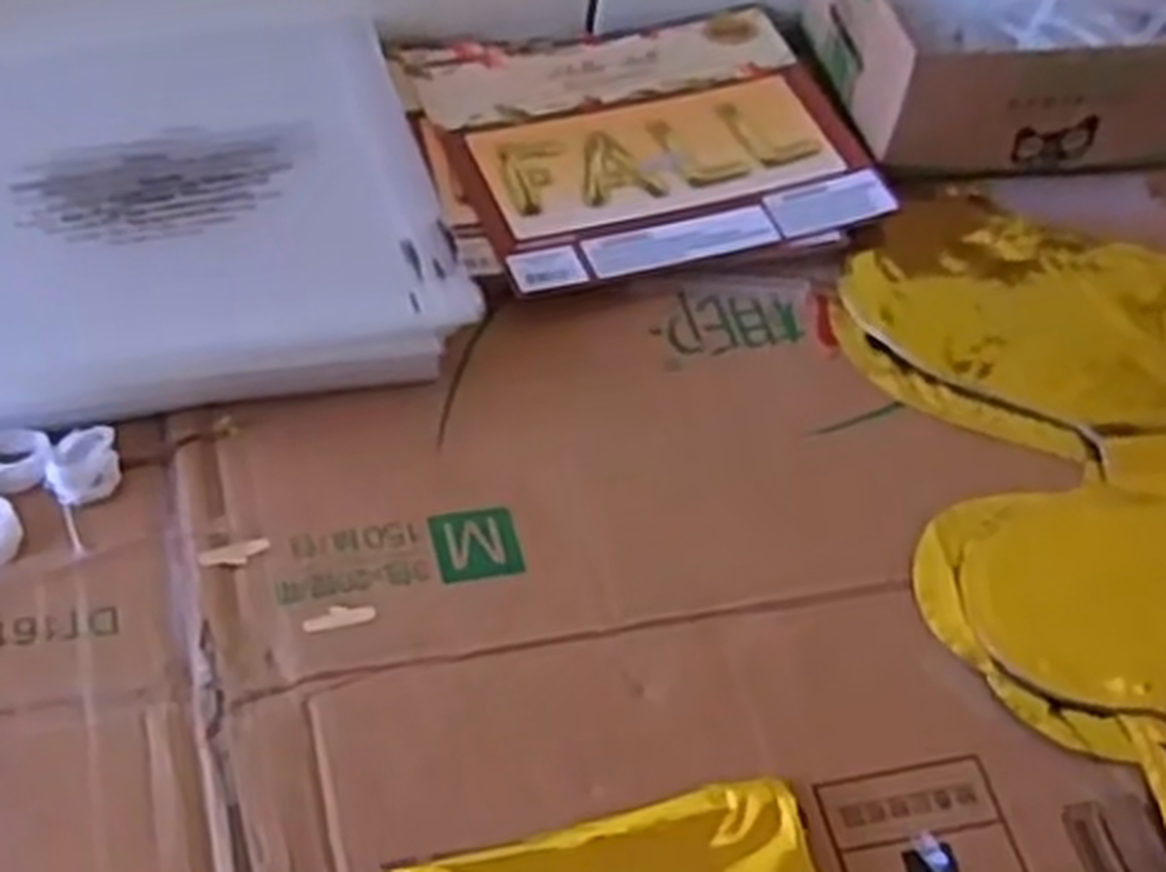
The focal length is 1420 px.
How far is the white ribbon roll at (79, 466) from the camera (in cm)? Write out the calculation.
Edges: (84, 428), (84, 506)
True size ≈ 3.1 cm
Apparent size = 506 - 428 = 78 px
Distance from the camera = focal length * true size / apparent size = 1420 * 3.1 / 78 = 56.4 cm
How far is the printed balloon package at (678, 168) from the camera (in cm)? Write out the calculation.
Edges: (433, 185), (846, 123)
True size ≈ 20.0 cm
Apparent size = sqrt((846 - 433)^2 + (185 - 123)^2) = 418 px
Distance from the camera = focal length * true size / apparent size = 1420 * 20.0 / 418 = 67.9 cm
